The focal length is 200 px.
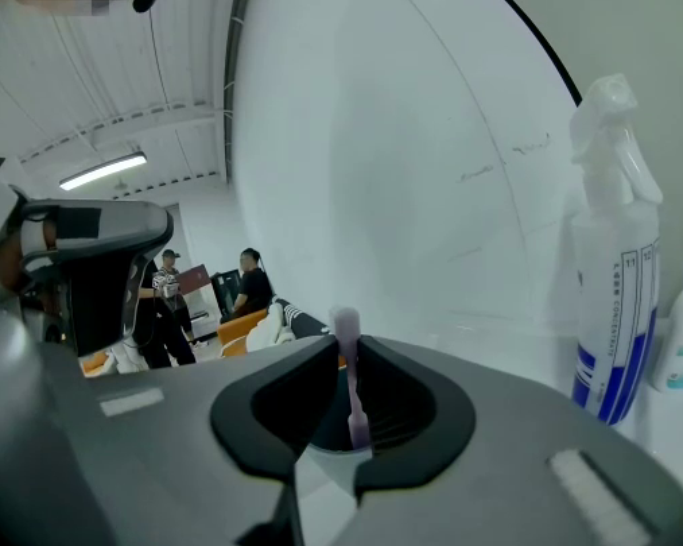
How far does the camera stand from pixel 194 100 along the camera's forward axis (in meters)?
1.502

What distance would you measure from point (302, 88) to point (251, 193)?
59.49 inches

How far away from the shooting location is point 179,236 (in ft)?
11.397

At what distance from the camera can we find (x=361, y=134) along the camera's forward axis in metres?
0.339

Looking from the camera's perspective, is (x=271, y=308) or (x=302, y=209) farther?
(x=271, y=308)

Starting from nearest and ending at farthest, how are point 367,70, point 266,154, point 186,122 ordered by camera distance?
point 367,70 < point 266,154 < point 186,122

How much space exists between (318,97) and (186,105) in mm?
2481

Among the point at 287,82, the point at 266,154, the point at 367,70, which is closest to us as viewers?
the point at 367,70

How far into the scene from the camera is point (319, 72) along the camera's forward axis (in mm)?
359

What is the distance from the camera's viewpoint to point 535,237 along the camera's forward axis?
171 millimetres

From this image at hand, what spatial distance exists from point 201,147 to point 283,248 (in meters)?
2.841

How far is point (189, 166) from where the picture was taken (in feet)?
9.326

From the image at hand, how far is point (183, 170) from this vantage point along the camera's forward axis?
2900 millimetres

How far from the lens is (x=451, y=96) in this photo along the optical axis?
0.179 metres

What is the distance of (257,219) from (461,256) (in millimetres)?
1828

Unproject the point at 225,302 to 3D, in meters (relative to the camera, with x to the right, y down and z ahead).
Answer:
(-1.997, 0.550, 3.314)

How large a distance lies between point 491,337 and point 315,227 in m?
0.578

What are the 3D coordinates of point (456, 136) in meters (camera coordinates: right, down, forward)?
(0.148, -0.172, 0.203)

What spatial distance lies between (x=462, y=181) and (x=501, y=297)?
16.5cm

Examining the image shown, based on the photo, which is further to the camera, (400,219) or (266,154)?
(266,154)

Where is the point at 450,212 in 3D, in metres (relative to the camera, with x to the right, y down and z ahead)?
(0.154, -0.083, 0.256)

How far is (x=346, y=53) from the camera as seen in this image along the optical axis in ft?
0.889

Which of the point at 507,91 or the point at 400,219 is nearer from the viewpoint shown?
the point at 507,91
